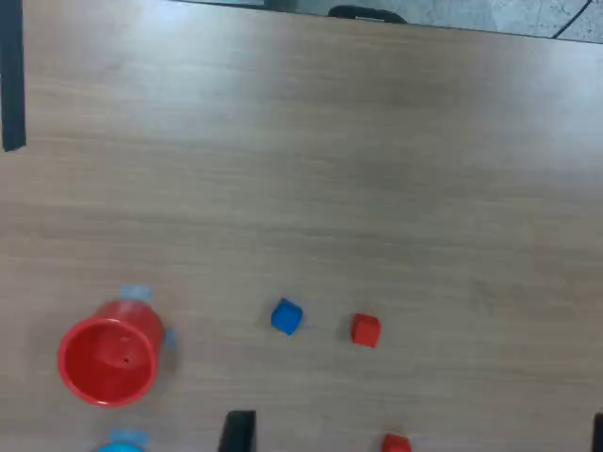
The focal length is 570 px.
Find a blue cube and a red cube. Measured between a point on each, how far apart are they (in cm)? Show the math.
Blue cube: pixel (287, 317), depth ≈ 60.8 cm
Red cube: pixel (366, 330), depth ≈ 61.8 cm
Gap across the image ≈ 8.6 cm
Depth gap = 61.8 - 60.8 = 1.0 cm
Distance = √(gap across the image² + depth gap²) = √(8.6² + 1.0²) = 8.7 cm
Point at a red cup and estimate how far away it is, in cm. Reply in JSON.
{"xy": [108, 358], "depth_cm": 63.5}
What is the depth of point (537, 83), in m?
0.586
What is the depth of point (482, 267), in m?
0.633
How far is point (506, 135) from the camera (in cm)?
59.8
